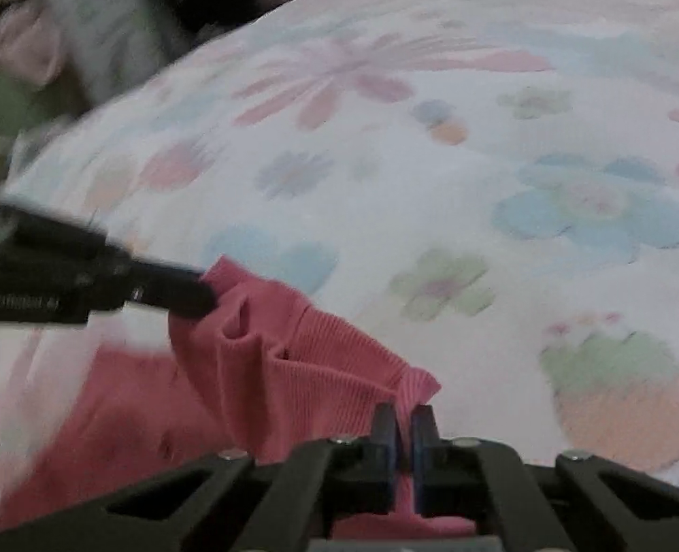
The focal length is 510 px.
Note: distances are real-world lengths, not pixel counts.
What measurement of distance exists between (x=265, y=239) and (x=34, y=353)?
0.795ft

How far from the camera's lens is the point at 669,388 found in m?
0.224

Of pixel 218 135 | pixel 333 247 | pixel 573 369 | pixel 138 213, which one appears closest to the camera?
pixel 573 369

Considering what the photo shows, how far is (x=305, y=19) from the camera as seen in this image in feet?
3.333

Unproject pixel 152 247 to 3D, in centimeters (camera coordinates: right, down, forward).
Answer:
(-18.4, -2.9, 48.0)

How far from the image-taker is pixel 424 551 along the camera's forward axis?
58 millimetres

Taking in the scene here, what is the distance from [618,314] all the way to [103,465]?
0.338 metres

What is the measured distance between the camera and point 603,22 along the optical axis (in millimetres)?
627

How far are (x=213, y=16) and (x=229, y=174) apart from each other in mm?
1922

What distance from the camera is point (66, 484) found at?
0.941ft

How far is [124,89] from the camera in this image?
1.825 m

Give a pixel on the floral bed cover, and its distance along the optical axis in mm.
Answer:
(614, 144), 392 mm

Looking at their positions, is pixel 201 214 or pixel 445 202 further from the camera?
pixel 201 214

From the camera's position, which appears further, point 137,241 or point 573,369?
point 137,241

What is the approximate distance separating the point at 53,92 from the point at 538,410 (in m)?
2.125

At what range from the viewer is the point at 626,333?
0.258 m

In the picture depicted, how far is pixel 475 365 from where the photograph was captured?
28.0 centimetres

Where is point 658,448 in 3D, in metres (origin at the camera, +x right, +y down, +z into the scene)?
(0.154, 0.084, 0.204)

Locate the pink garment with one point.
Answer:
(301, 354)
